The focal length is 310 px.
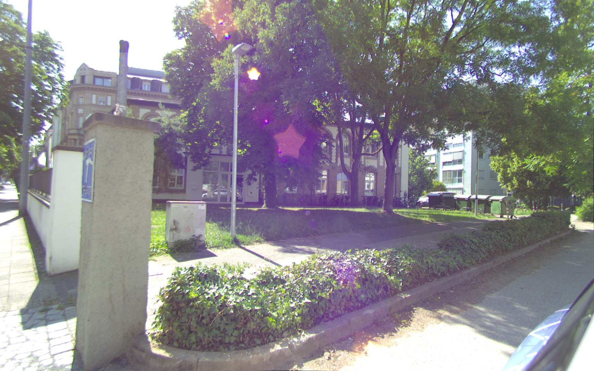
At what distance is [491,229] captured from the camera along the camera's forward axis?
25.2 ft

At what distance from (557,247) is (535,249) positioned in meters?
1.28

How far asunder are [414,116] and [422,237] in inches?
131

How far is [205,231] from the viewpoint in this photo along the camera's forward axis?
802 cm

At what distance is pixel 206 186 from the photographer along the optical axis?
84.3 feet

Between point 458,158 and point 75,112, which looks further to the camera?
point 458,158

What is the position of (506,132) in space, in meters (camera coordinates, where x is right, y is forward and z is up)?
(6.09, 8.76, 1.37)

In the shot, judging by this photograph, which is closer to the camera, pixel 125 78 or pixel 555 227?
pixel 125 78

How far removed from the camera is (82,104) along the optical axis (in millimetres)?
47588

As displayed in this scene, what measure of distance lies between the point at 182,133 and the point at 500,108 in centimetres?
1613

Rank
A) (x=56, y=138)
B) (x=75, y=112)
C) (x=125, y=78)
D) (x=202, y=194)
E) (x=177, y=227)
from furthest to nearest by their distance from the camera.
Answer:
(x=56, y=138), (x=75, y=112), (x=202, y=194), (x=177, y=227), (x=125, y=78)

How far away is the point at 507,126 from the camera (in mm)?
8578

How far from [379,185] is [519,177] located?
698 inches

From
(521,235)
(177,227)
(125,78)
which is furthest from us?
(521,235)

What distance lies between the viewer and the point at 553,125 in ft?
32.8

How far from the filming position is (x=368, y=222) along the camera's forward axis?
37.4 feet

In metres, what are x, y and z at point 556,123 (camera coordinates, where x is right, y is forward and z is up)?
(8.60, 10.02, 1.82)

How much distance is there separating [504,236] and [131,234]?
8866mm

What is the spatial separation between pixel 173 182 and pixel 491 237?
23591mm

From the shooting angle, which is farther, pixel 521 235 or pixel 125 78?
pixel 521 235

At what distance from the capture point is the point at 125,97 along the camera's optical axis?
2.78 meters

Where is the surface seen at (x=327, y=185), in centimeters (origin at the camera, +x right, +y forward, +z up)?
(322, 2862, -27)

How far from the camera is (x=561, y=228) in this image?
1194 centimetres
